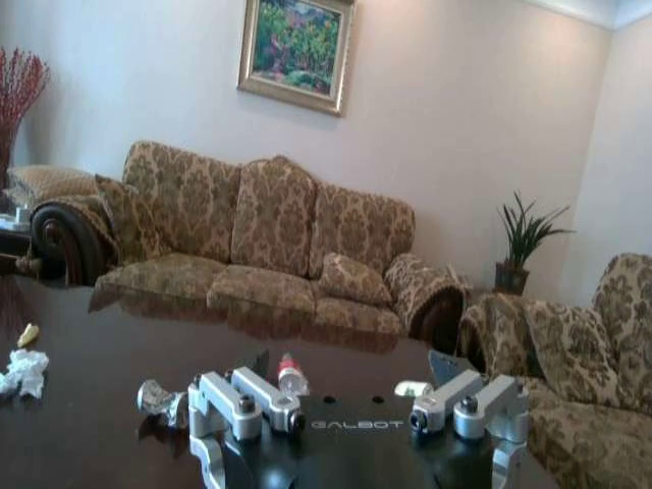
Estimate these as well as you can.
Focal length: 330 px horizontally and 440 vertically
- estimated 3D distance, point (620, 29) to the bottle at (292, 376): 3.59 m
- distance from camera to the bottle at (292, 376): 0.89 m
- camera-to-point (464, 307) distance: 1.92 m
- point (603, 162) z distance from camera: 2.82 m
